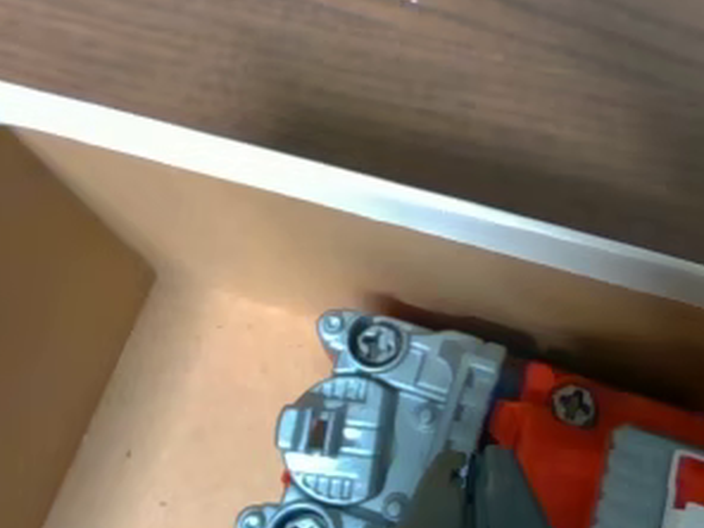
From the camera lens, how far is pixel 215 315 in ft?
0.751

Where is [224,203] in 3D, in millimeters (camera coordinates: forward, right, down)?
(152, -24, -12)

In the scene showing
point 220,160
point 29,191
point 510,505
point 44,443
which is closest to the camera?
point 510,505

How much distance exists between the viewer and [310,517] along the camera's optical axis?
0.151 metres

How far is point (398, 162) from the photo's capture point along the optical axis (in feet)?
0.789

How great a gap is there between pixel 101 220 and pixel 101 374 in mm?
48

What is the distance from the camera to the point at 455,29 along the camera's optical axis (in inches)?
10.04

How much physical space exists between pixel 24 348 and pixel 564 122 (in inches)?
6.41

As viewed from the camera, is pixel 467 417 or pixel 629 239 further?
pixel 629 239

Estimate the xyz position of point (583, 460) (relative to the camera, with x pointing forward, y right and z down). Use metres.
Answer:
(0.141, 0.043, 0.037)

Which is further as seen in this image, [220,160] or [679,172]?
[679,172]

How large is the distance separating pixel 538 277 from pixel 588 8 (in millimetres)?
158

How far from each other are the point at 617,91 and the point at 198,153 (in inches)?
6.16

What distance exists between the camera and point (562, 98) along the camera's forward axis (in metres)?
0.242

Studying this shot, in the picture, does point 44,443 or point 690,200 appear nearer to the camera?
point 44,443

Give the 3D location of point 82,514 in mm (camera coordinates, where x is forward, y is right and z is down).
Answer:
(214, -68, 65)

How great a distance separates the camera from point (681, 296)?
12.0 centimetres

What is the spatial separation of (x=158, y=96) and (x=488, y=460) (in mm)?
200

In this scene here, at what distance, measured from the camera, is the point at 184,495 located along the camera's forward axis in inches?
8.39

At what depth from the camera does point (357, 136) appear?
0.245 metres

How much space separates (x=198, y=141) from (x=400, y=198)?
3.7 centimetres

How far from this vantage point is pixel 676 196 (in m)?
0.226

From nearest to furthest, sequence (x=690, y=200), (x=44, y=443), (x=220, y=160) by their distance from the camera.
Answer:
(x=220, y=160) → (x=44, y=443) → (x=690, y=200)
